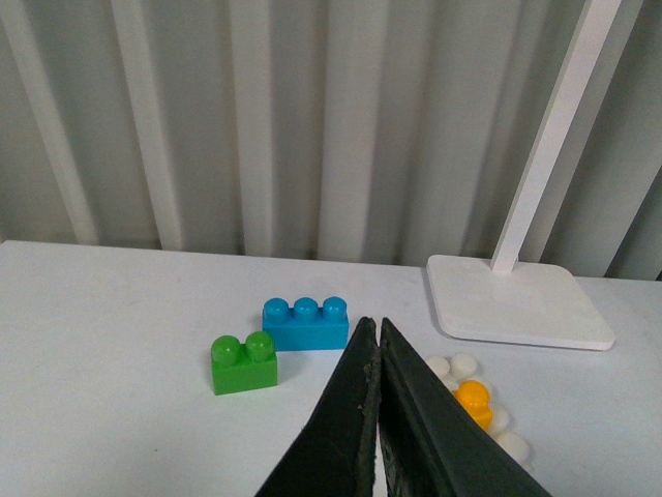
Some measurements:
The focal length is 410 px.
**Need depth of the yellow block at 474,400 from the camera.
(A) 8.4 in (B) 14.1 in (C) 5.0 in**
B

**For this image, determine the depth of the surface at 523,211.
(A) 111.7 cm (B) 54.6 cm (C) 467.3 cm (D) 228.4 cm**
B

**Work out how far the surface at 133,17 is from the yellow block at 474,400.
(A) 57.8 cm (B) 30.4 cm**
A

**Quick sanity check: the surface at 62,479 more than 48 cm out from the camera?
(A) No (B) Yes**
A

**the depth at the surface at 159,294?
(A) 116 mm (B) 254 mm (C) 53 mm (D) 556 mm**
D

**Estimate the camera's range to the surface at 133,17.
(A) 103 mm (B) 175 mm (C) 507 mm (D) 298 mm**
C

